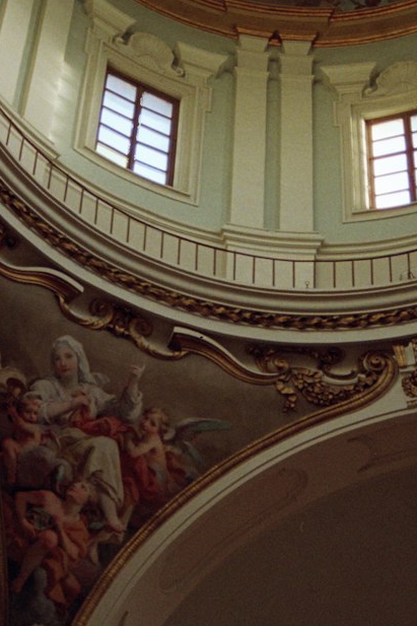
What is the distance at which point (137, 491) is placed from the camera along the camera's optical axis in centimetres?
1380

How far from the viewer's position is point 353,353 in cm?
1418

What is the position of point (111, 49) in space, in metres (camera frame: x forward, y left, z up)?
(16.76, 0.97, 2.62)

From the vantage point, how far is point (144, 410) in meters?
13.9

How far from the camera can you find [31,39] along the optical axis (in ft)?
51.8

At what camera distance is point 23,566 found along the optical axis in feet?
43.4

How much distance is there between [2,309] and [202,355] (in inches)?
68.8

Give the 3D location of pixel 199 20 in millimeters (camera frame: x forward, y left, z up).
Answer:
(17595, 99, 3039)

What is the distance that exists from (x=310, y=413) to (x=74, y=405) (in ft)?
6.53

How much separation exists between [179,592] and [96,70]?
5.41 metres

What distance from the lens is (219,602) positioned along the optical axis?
14318 mm

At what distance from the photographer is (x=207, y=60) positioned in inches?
682

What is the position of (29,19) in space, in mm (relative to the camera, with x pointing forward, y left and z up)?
(15969, 1698, 2776)

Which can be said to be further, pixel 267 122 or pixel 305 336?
pixel 267 122

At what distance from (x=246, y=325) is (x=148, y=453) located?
139 centimetres

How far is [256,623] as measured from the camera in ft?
48.0

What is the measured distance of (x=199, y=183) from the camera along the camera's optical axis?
1606cm

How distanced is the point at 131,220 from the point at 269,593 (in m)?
3.53

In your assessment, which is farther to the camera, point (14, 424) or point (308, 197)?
point (308, 197)

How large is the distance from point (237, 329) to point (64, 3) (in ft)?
14.2
